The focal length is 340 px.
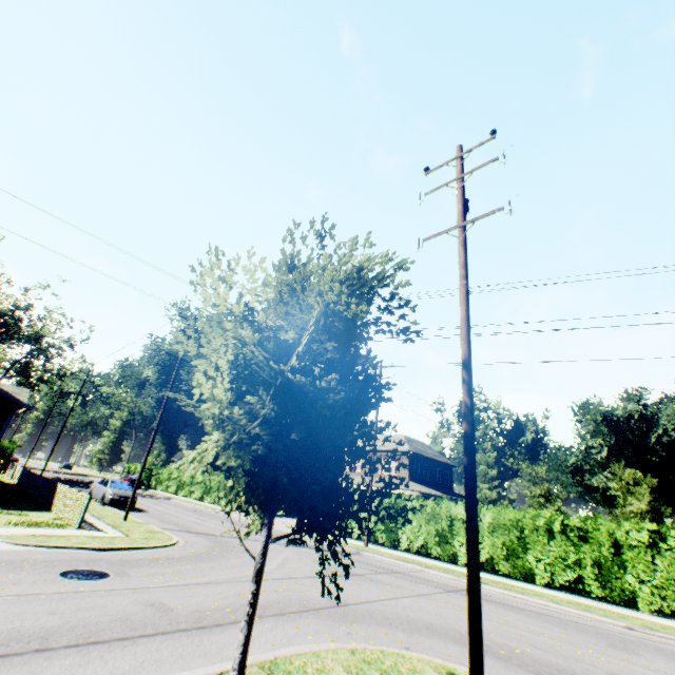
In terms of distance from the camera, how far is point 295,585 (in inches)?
402

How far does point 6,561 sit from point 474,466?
463 inches

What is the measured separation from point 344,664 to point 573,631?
8.34m

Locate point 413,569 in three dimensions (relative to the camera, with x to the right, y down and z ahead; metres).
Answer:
(3.60, 10.90, 15.89)

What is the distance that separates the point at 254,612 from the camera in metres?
4.45

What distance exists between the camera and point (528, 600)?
12805 millimetres

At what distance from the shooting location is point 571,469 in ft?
179

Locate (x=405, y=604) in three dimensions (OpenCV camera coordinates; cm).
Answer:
(199, 782, 987)

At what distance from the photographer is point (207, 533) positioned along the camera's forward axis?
17.5m

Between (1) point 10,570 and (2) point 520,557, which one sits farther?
(2) point 520,557

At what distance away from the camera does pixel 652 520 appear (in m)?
29.8

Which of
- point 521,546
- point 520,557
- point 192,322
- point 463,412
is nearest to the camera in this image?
point 192,322

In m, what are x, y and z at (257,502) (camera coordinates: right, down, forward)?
(-1.08, 2.24, 4.59)

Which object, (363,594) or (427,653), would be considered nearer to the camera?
(427,653)

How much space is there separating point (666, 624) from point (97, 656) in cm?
1698

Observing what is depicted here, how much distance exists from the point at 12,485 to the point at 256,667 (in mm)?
32870

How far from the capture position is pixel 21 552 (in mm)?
9648

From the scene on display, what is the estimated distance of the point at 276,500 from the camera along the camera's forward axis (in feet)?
16.1

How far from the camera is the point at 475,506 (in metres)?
5.79

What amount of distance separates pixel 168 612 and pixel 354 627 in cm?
405

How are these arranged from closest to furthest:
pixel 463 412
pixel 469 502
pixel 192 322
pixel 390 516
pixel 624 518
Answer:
pixel 390 516, pixel 192 322, pixel 469 502, pixel 463 412, pixel 624 518

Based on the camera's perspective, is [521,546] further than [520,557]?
No

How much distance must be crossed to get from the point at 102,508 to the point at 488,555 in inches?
860
